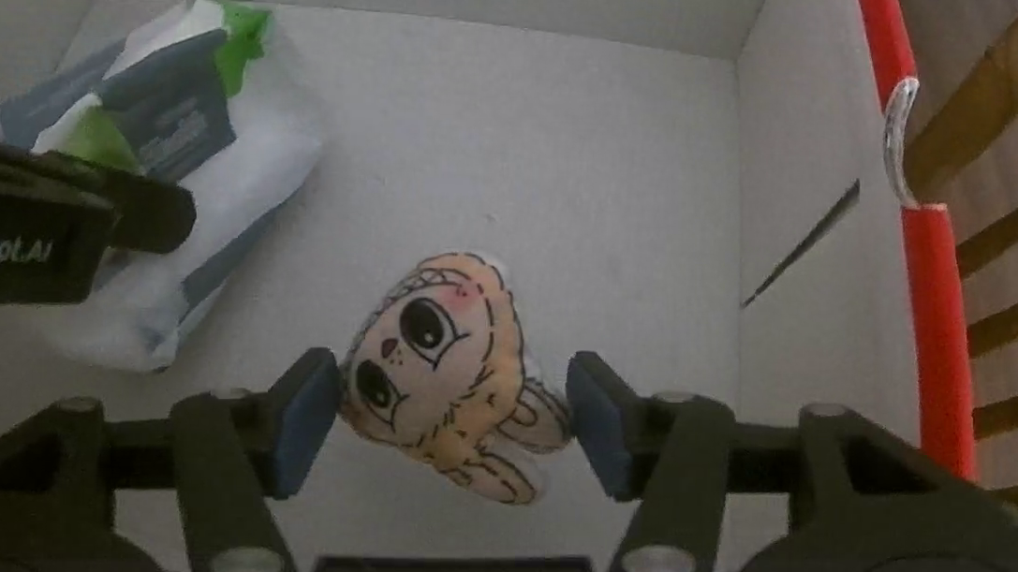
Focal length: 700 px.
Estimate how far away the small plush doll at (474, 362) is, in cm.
13.9
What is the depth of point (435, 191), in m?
0.229
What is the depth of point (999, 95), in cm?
31.2
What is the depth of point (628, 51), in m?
0.255
